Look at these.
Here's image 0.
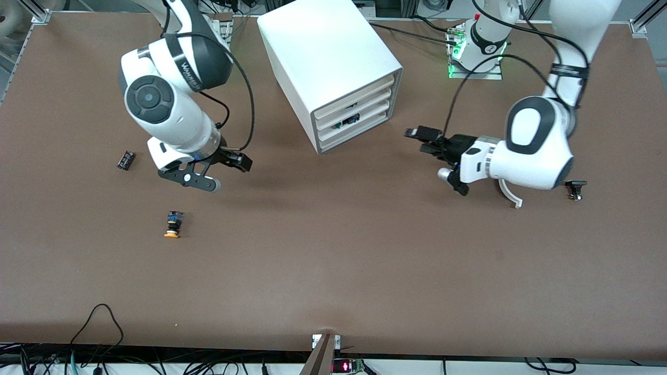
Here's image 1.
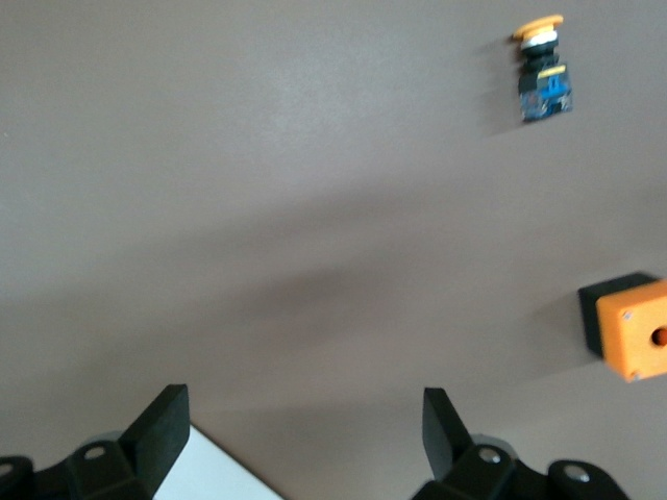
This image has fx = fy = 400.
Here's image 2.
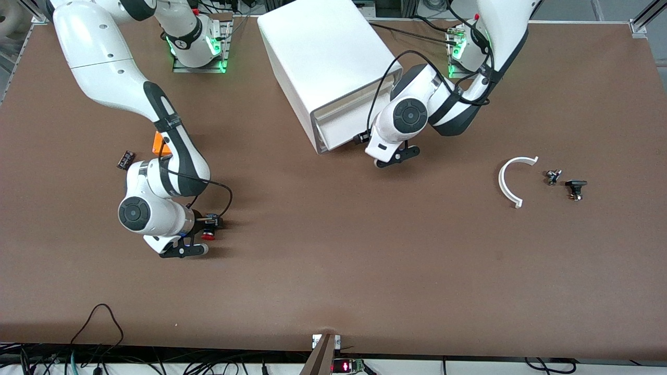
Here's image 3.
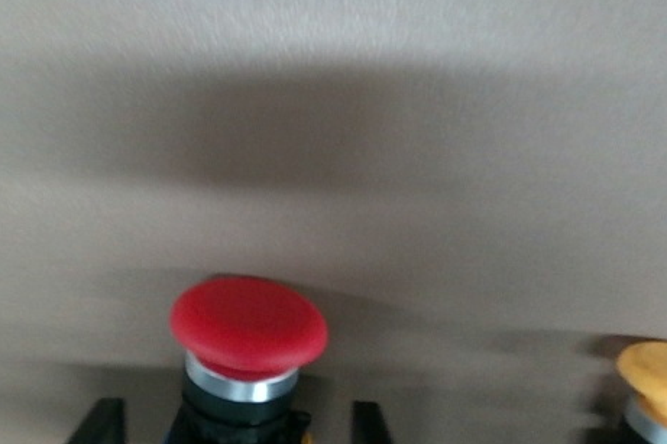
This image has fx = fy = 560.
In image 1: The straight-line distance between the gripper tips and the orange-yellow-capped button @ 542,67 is 13 inches.
